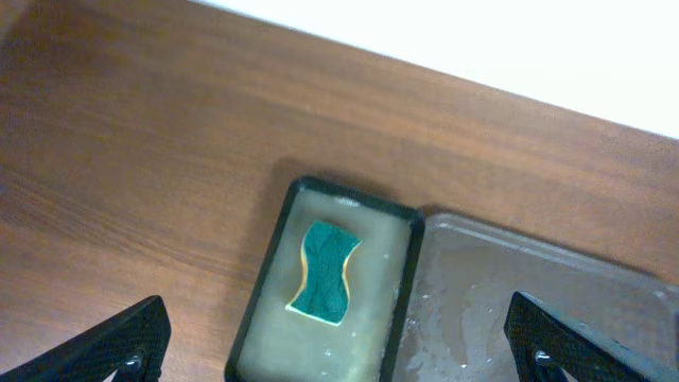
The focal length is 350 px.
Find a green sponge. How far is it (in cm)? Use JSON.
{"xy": [319, 301], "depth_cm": 41.9}
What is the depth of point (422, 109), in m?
0.57
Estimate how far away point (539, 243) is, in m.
0.50
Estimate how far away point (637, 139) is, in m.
0.60
